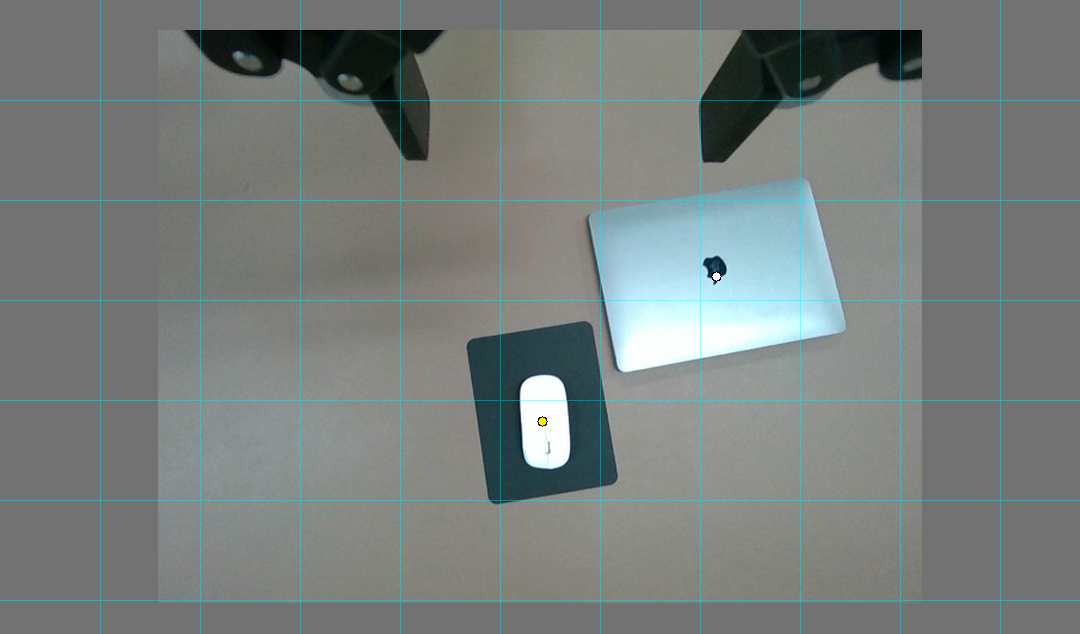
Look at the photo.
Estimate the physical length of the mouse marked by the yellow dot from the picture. 11.2 centimeters
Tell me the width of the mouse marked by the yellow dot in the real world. 5.8 centimeters
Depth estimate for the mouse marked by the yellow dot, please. 55.6 centimeters
